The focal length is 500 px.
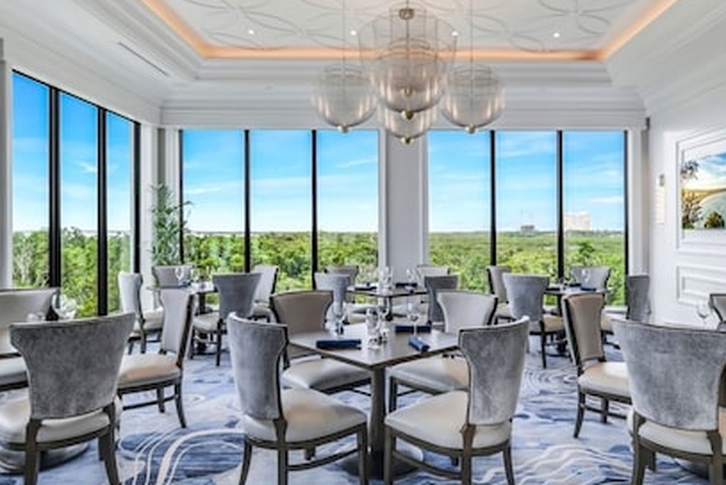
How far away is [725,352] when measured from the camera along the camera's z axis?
7.14 ft

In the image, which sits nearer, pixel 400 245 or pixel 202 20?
pixel 202 20

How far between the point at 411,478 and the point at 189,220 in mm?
6322

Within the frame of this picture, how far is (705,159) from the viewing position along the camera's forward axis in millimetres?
5956

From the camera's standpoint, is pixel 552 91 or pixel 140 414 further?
pixel 552 91

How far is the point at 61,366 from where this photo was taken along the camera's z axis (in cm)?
261

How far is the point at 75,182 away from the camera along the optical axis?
6472 millimetres

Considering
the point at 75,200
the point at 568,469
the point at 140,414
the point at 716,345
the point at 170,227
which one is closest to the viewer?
the point at 716,345

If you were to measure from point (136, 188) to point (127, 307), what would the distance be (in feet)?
9.66

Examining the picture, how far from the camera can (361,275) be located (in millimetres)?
6528

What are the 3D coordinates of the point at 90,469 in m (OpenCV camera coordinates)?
(-1.68, 1.41, 3.19)

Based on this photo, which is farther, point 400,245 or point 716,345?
point 400,245

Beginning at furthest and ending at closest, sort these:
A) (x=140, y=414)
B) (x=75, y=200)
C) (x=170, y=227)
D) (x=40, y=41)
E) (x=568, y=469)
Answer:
1. (x=170, y=227)
2. (x=75, y=200)
3. (x=40, y=41)
4. (x=140, y=414)
5. (x=568, y=469)

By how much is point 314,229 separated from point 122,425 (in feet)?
15.4

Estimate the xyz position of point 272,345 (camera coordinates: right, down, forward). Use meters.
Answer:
(-0.45, 0.52, 2.56)

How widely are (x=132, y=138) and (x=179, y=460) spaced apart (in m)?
5.87

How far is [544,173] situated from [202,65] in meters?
5.35

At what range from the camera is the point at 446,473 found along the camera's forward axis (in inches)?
98.0

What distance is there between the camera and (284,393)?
9.86 feet

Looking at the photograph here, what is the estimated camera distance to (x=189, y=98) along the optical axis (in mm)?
7892

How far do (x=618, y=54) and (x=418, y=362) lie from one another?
488 centimetres

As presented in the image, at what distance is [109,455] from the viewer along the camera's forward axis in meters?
2.86

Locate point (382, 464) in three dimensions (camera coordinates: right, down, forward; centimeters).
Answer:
(13, 137, 306)
